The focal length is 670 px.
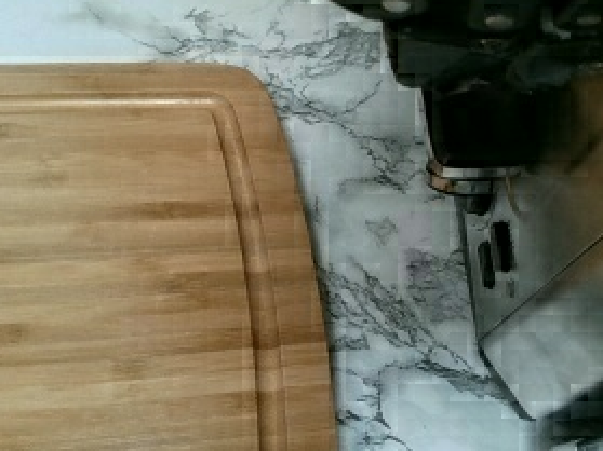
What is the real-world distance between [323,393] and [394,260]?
0.067 meters

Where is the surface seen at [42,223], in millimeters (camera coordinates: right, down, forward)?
(-94, -1, 250)

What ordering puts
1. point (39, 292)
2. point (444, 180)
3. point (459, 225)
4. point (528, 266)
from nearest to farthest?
point (528, 266) → point (444, 180) → point (39, 292) → point (459, 225)

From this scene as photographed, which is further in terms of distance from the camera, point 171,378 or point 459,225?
point 459,225

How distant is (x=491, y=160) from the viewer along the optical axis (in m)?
0.190

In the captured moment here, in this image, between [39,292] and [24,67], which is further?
[24,67]

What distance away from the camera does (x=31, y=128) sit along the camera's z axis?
266mm

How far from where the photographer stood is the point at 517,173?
0.634ft

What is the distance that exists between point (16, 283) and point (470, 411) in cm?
16.9

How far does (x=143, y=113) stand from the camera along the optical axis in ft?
0.892

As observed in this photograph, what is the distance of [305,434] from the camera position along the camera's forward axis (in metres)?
0.223

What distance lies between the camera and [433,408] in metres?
0.246

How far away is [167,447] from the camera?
219 mm

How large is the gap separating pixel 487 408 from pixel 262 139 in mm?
136

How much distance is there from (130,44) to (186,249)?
0.116 metres

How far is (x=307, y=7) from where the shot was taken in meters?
0.324

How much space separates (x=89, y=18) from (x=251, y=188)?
0.125m

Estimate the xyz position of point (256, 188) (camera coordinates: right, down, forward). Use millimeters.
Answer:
(-18, -14, 260)

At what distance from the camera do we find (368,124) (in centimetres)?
29.7

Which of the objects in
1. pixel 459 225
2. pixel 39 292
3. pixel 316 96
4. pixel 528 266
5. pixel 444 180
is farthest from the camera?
pixel 316 96

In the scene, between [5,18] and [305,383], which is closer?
[305,383]

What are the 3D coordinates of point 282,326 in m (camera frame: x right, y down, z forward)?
(-0.007, 0.036, 0.238)

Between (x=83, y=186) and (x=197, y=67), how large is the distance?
2.72 inches
